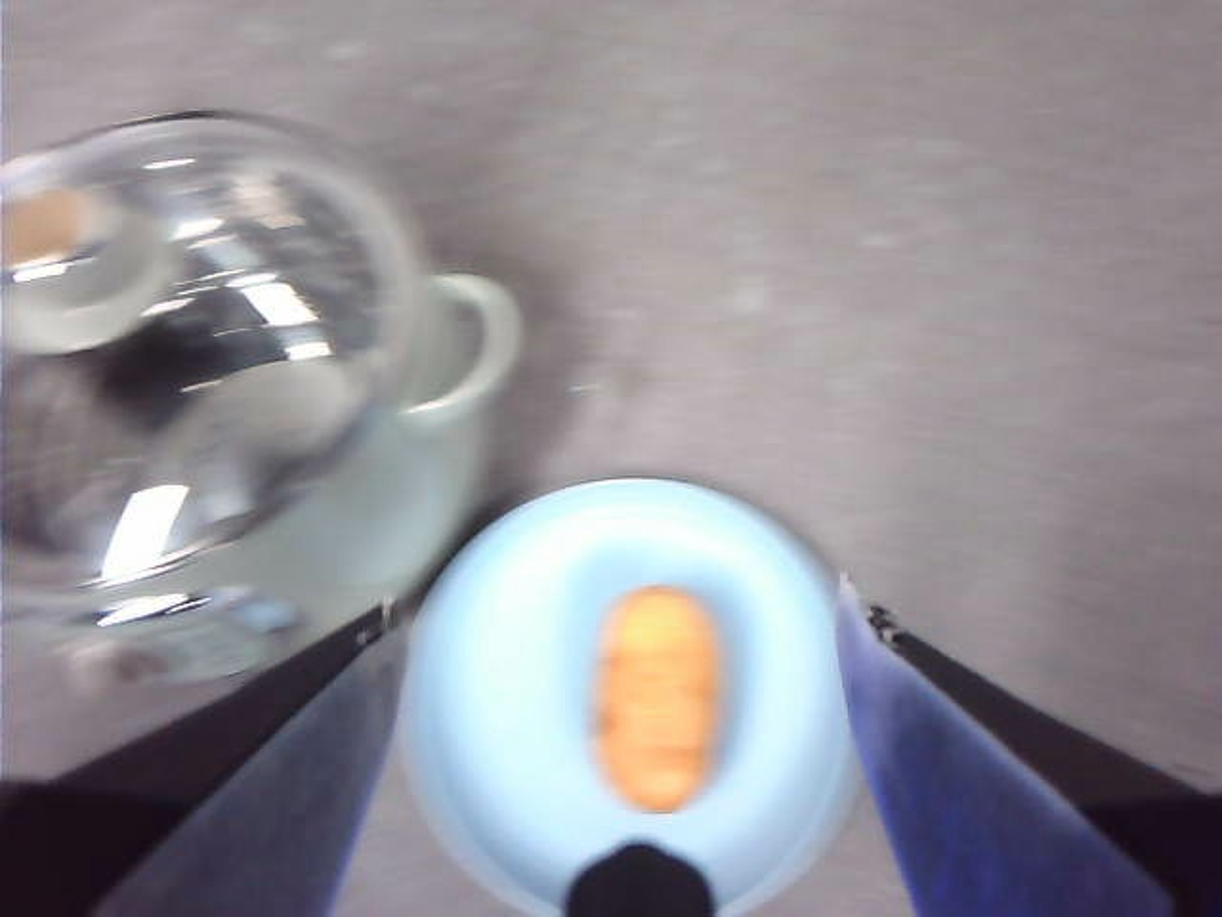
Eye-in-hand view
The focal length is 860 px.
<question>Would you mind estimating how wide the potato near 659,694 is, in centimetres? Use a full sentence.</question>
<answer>In reality, the potato near 659,694 is 5 centimetres wide.</answer>
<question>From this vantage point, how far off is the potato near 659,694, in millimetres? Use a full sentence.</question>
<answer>The potato near 659,694 lies at roughly 347 millimetres from the camera.</answer>
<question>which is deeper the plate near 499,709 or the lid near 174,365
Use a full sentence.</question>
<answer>Comparing how far the plate near 499,709 and the lid near 174,365 are from the camera, the farther is the lid.</answer>
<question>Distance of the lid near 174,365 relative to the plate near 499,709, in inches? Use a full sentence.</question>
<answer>The estimated distance from the lid near 174,365 to the plate near 499,709 is 10 inches.</answer>
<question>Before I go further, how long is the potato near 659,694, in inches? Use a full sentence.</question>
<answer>The longest measurement of the potato near 659,694 is around 3 inches.</answer>
